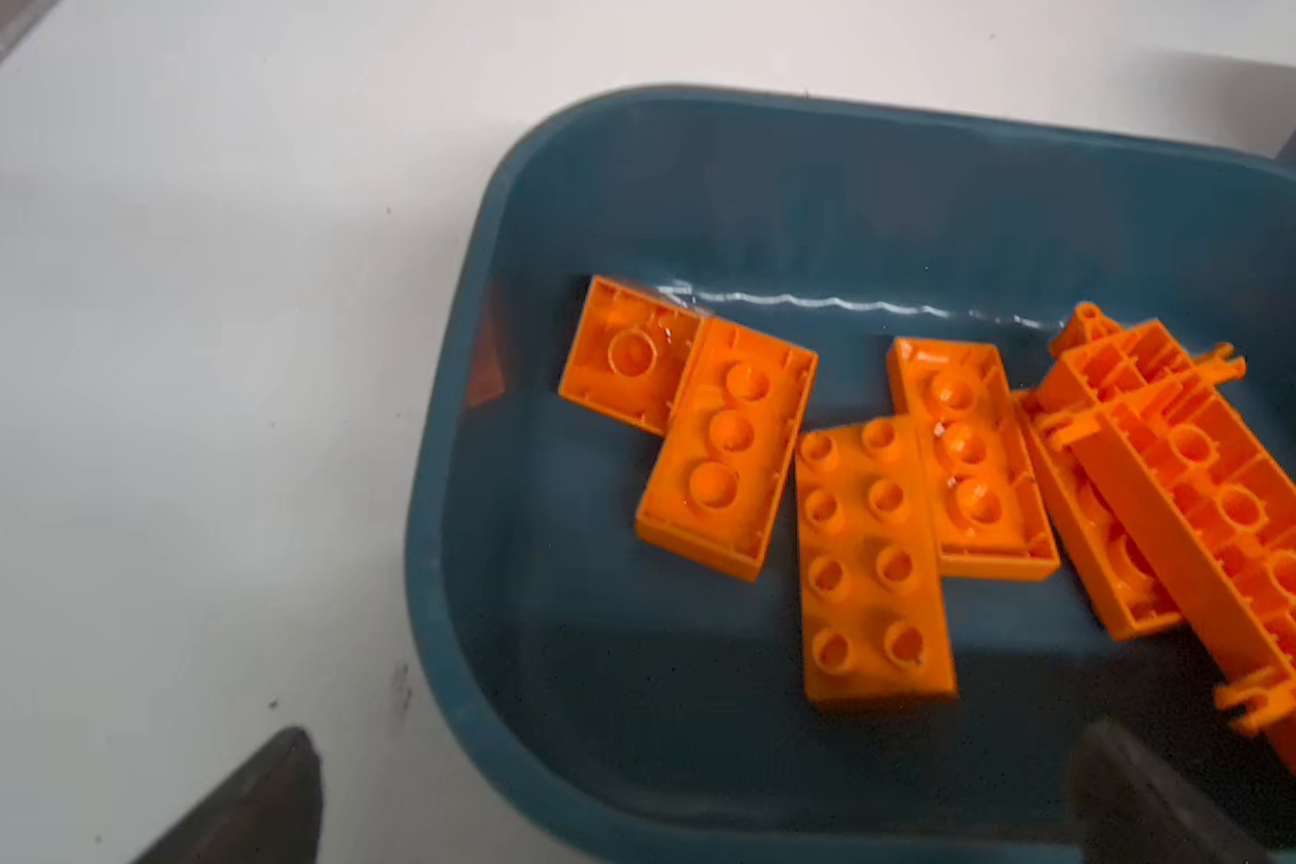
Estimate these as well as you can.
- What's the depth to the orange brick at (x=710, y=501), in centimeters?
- 19.2 cm.
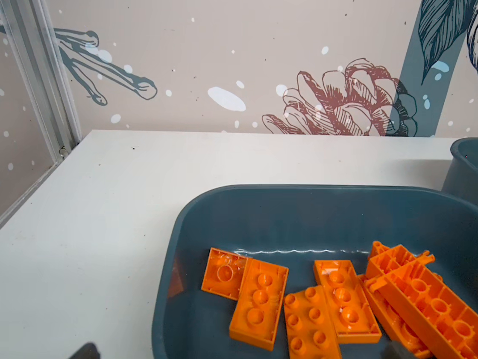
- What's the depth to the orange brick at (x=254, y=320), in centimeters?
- 20.8 cm.
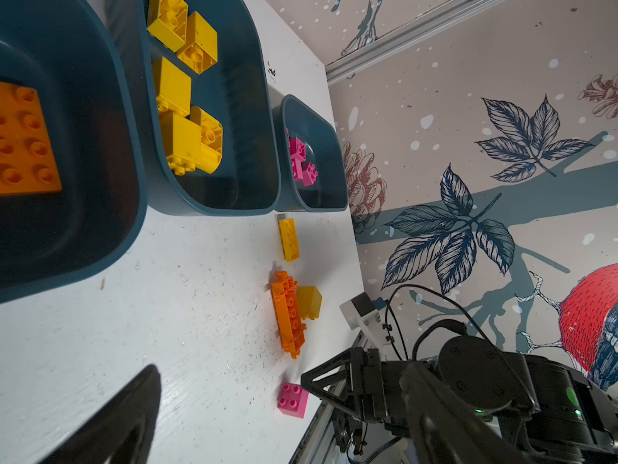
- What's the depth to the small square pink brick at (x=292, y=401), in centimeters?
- 34.5 cm.
